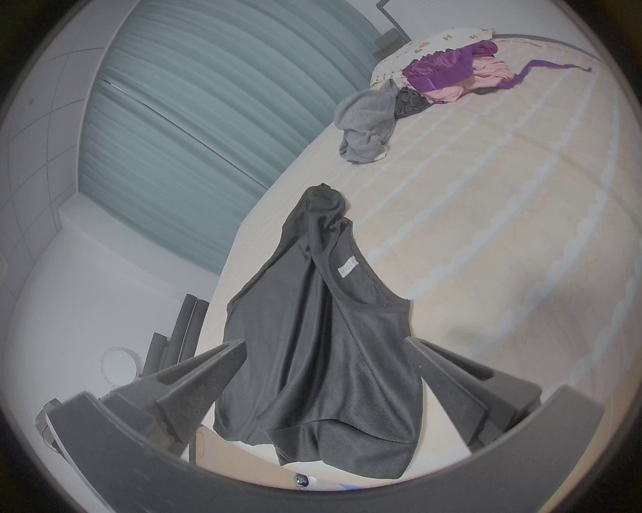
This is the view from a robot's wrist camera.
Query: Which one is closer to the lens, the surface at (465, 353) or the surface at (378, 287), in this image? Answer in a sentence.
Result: The nearer one is the surface at (465, 353).
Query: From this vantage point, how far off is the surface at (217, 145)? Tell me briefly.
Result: Depth: 121.5 centimetres.
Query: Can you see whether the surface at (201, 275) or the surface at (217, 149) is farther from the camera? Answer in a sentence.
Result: The surface at (201, 275) is further.
